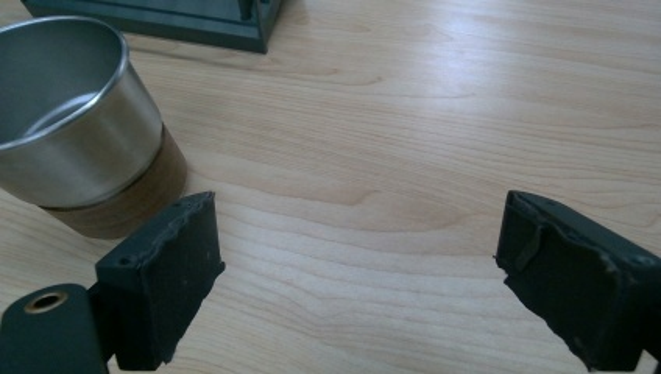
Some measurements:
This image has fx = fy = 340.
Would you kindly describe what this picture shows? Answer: A robot gripper's two dark fingers are open above a light wood-grain surface, with a shiny metal cup with a brown base on the left and part of a dark green object at the top.
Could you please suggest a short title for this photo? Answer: Gripper Above a Tabletop
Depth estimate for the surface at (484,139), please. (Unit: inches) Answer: 8.3 in
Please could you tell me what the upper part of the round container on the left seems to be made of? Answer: It seems to be made of metal.
